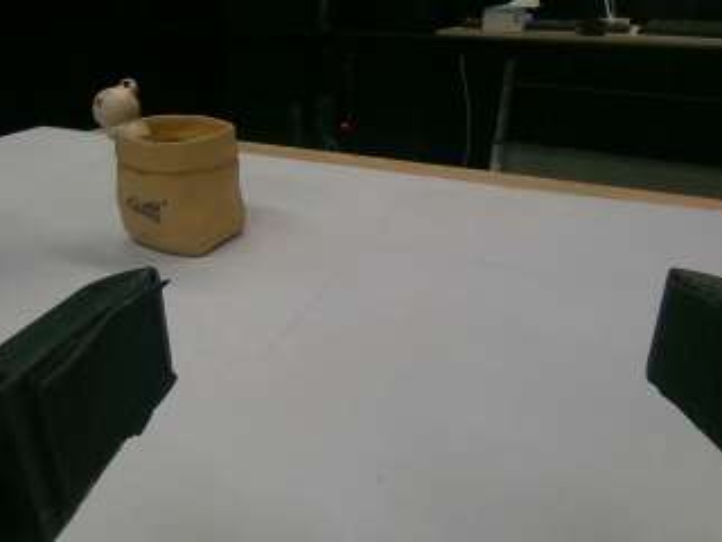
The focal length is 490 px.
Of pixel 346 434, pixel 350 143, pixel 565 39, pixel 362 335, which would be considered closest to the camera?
pixel 346 434

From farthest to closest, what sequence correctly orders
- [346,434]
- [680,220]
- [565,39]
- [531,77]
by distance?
[531,77], [565,39], [680,220], [346,434]

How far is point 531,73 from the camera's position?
65.20 inches

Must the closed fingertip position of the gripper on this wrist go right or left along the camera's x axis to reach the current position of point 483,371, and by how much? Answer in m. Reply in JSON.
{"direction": "right", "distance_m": 0.049}

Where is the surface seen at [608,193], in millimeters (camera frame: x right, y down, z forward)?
(245, -77, 482)

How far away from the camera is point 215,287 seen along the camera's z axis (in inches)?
11.61

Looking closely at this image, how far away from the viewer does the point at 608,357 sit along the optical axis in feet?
0.799

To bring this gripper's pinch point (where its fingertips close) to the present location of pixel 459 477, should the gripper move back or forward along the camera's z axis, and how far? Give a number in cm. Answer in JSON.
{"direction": "forward", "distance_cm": 7.0}

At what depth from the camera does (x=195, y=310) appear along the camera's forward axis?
10.75 inches

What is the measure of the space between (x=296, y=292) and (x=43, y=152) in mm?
412

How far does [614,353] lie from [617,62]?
3.153ft

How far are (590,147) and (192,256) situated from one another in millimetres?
1731

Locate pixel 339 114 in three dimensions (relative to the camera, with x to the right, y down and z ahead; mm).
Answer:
(-90, -667, 2084)

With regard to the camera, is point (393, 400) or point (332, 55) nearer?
point (393, 400)

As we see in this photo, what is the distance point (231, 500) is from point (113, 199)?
32.5 cm

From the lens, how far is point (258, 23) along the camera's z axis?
1.534 metres

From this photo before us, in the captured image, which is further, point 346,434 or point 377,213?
point 377,213

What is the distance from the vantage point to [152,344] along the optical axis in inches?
3.28

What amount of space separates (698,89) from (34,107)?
6.364 feet

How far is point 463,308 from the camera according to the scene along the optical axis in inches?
10.99

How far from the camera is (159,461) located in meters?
0.186

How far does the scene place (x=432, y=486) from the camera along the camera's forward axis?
179 mm

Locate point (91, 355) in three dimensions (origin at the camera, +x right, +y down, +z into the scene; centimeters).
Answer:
(-3.7, 1.2, 6.7)

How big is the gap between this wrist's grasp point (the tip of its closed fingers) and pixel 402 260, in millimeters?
214

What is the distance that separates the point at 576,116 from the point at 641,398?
5.594 feet

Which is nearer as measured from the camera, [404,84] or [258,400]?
[258,400]

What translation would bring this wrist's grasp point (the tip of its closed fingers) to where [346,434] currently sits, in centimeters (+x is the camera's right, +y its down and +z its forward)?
(-1.6, 5.8, 8.7)
